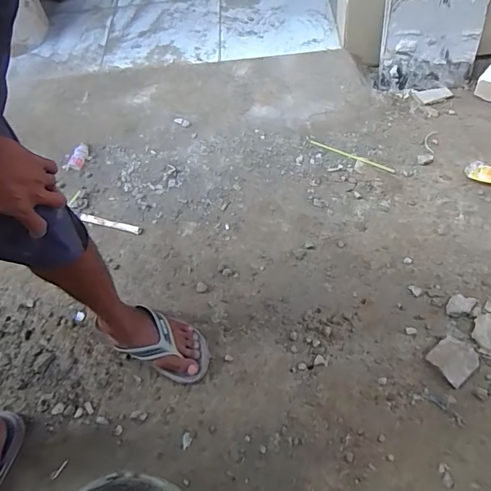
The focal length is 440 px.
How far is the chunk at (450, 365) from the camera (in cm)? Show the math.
Endpoints: (438, 342), (470, 376)
True size: about 9.4 cm
Size in the image = sqrt((470 - 438)^2 + (376 - 342)^2) = 47 px
Distance = focal length * true size / size in the image = 440 * 9.4 / 47 = 88.0 cm
